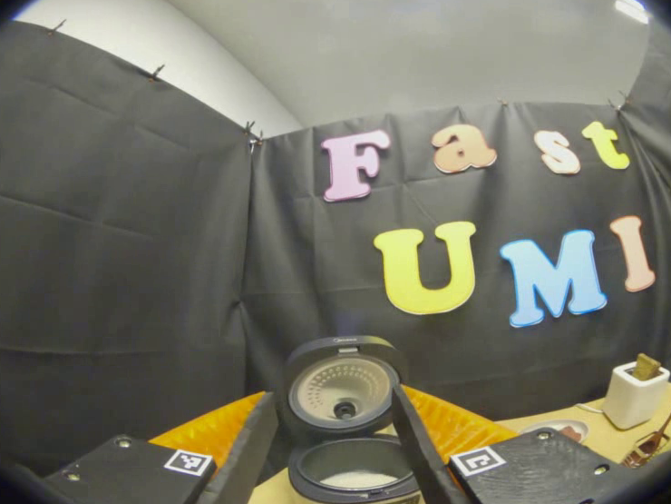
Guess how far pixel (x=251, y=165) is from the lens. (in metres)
1.433 metres

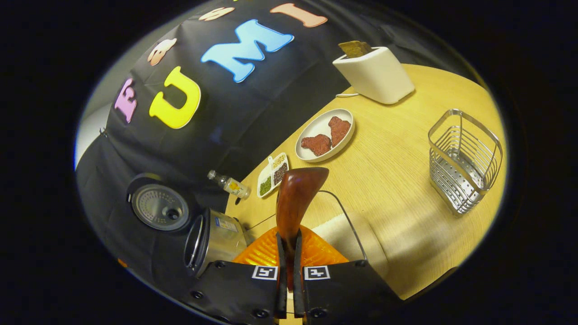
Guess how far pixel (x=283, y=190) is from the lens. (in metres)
0.088 metres

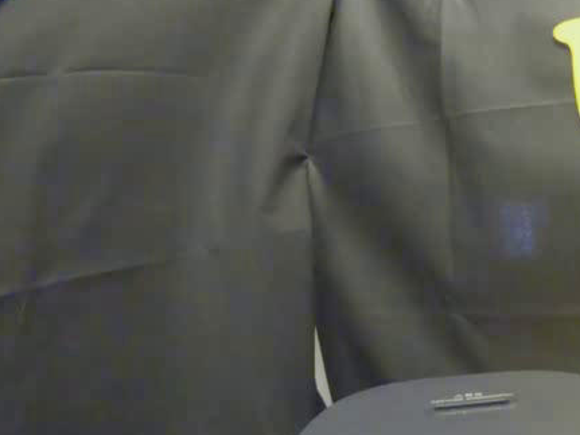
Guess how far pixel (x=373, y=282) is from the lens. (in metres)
0.869 metres

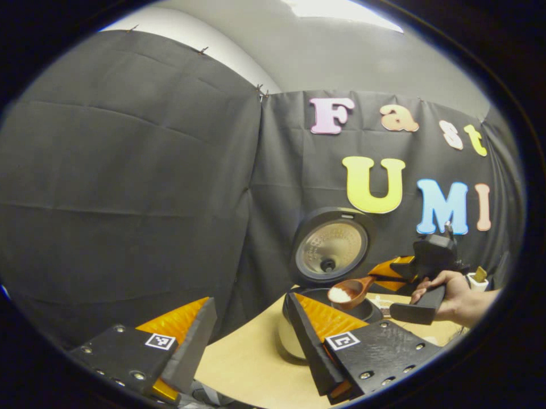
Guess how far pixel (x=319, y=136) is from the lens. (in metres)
1.079 metres

